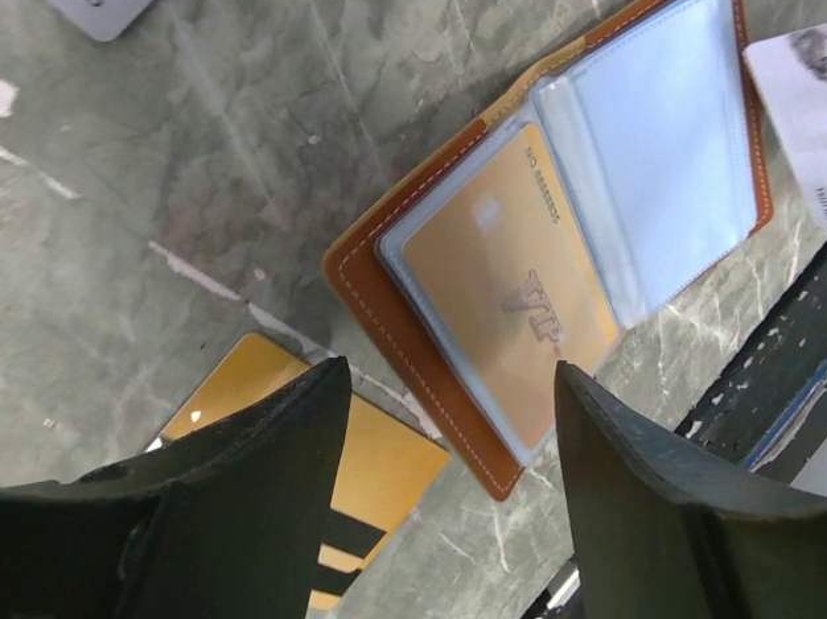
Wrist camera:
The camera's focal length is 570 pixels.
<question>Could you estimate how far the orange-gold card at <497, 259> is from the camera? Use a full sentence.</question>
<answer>Relative to the camera, the orange-gold card at <497, 259> sits at a depth of 15 centimetres.</answer>
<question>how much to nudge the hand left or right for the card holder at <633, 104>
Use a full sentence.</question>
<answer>Measured left/right from the fingertips, the card holder at <633, 104> sits 5 centimetres right.</answer>
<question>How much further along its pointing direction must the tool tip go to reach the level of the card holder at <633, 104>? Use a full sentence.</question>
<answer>Looking down the gripper's axis, the fingertips are behind the card holder at <633, 104> by 7 centimetres.</answer>
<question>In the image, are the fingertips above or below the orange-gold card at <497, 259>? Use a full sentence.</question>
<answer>In the image, the fingertips are below the orange-gold card at <497, 259>.</answer>
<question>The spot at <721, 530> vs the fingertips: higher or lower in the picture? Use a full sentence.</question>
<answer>In the picture, the spot at <721, 530> appears lower than the fingertips.</answer>
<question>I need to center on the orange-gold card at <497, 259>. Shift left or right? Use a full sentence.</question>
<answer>With respect to the fingers, the orange-gold card at <497, 259> is located on the right.</answer>
